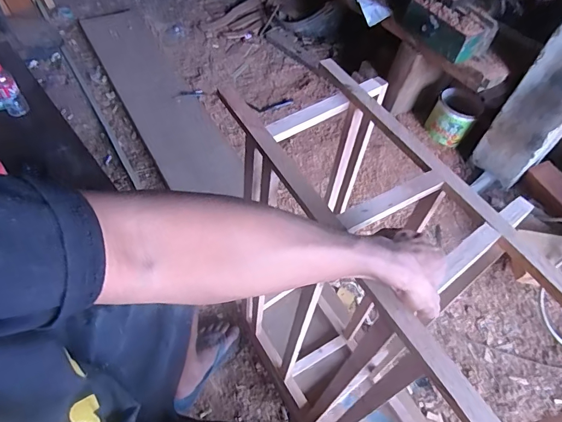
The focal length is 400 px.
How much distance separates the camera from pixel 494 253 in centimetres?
52.1

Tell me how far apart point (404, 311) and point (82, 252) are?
337 mm

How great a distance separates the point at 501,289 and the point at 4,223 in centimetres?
141.3

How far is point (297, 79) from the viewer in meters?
1.869

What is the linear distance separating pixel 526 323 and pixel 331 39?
151.5cm

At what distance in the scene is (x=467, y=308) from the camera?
4.122ft

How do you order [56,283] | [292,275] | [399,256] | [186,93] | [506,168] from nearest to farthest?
[56,283]
[292,275]
[399,256]
[506,168]
[186,93]

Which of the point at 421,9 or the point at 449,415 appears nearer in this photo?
the point at 449,415

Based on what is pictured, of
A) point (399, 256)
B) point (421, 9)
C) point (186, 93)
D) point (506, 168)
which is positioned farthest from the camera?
point (186, 93)

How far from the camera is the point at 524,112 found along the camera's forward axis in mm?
1339

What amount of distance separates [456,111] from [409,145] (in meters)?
1.144

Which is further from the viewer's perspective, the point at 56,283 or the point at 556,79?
the point at 556,79

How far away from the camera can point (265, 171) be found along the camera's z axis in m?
0.569

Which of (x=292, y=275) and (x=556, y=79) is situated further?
(x=556, y=79)

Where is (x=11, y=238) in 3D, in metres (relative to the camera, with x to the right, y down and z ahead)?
(-0.122, 0.012, 0.182)

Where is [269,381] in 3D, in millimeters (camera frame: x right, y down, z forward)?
(-31, 442, 1043)

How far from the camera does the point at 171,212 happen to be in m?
0.253

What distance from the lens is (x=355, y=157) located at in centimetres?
83.1

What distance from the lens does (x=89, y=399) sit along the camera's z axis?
0.424 metres

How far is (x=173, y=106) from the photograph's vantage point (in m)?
1.706

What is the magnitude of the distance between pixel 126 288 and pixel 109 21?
7.002 ft

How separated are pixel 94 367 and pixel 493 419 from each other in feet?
1.444

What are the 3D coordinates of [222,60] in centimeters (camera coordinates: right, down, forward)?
(-28.5, -72.9, 195.0)
